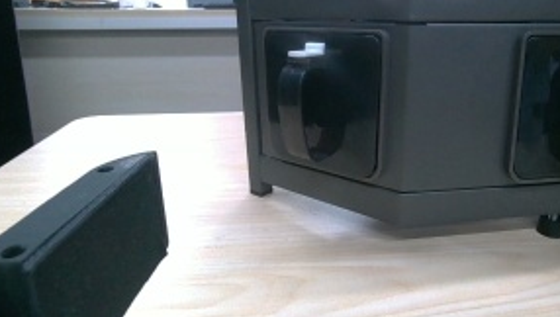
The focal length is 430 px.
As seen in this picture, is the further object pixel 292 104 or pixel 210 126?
pixel 210 126

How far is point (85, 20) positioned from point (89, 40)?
0.219 ft

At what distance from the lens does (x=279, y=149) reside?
185mm

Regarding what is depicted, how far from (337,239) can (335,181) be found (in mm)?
23

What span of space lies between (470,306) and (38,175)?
0.767 feet

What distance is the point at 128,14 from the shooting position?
1503mm

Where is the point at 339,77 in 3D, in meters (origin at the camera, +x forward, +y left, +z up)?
(0.151, -0.022, 0.029)

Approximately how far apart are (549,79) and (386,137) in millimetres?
63

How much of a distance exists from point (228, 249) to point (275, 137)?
1.98 inches

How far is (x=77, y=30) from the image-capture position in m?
1.514

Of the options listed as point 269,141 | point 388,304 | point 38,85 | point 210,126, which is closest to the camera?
point 388,304

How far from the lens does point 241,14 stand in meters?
0.177

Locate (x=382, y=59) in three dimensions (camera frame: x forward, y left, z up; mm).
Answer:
(139, -35, 33)

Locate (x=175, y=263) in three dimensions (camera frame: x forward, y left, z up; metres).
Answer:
(0.157, 0.036, -0.037)

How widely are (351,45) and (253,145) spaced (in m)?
0.071

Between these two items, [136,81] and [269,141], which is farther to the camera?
[136,81]

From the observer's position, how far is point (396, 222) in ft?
0.498

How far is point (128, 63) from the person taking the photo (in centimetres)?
157.1

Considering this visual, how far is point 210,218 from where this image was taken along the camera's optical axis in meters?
0.192

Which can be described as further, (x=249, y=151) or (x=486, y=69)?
(x=249, y=151)

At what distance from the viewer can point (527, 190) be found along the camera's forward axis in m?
0.157

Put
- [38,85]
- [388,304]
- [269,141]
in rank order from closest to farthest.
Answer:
[388,304] < [269,141] < [38,85]

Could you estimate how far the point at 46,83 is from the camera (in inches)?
61.62
